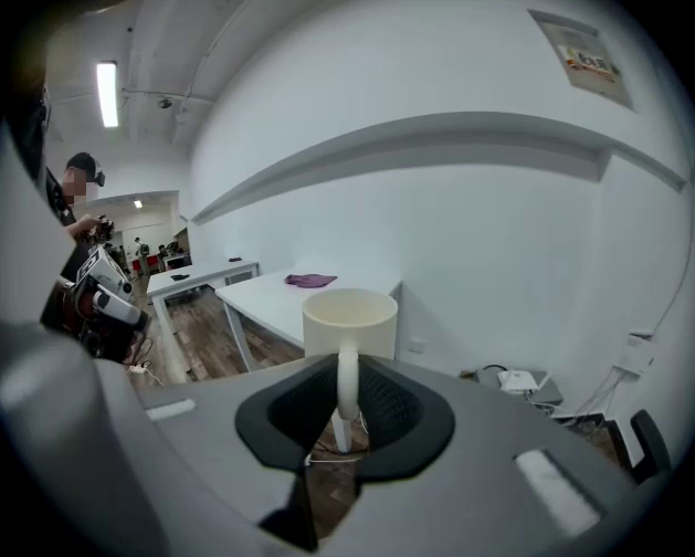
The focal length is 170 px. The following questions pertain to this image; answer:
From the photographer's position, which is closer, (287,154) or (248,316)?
(248,316)

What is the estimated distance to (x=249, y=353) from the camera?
35.17 inches

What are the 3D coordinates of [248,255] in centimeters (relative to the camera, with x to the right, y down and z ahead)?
(-103.8, -23.2, 157.9)

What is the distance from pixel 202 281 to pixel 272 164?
1.043 m

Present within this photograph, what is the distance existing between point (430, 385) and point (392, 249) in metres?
0.759

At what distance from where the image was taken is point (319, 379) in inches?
3.31

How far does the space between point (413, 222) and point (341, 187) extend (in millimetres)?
433

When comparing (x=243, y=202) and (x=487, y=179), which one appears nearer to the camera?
(x=487, y=179)

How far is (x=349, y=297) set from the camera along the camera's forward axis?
0.466ft

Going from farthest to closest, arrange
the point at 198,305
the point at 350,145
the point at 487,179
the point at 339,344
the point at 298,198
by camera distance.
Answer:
the point at 198,305, the point at 298,198, the point at 350,145, the point at 487,179, the point at 339,344

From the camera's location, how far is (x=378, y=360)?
3.84 inches

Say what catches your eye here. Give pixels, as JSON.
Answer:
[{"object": "cup", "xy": [349, 322]}]

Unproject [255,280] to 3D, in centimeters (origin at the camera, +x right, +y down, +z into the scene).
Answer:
(-53.8, 1.2, 90.5)

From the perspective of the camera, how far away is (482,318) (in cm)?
62.7

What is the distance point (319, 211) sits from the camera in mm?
951

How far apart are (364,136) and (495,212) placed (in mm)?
652

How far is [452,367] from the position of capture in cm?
75.8

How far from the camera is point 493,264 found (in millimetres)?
553
